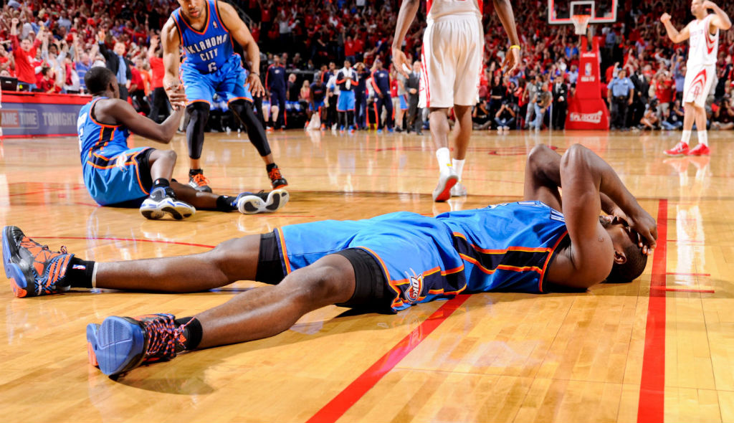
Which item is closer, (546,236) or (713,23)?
(546,236)

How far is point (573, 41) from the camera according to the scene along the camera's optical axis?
65.6ft

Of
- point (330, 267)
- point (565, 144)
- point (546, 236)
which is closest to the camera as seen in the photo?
point (330, 267)

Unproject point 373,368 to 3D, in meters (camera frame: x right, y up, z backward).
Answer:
(0.01, -0.37, -1.69)

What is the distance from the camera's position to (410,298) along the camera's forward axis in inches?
80.0

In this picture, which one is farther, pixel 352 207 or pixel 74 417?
pixel 352 207

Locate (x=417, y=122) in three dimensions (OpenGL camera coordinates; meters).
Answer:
(1.10, 1.95, -15.40)

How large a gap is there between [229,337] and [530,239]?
1.02 meters

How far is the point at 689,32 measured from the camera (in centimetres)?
859

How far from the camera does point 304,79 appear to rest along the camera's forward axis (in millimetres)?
20875

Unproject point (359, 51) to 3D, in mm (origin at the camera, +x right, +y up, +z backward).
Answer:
(-229, 4877, -21484)

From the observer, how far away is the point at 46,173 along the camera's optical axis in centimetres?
670

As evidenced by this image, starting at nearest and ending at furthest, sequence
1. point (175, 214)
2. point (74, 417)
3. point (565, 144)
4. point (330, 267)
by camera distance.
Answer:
point (74, 417), point (330, 267), point (175, 214), point (565, 144)

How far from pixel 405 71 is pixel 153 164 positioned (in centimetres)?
196

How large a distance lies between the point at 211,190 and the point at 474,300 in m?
3.18

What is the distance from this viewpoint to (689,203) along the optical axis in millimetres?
4453

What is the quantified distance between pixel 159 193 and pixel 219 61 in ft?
4.70

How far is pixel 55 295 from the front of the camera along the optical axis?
7.70 feet

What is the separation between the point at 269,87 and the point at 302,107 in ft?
10.4

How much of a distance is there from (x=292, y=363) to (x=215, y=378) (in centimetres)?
20

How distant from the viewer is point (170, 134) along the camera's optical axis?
436cm

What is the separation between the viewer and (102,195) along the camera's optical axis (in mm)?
4473

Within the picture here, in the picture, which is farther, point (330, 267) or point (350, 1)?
point (350, 1)
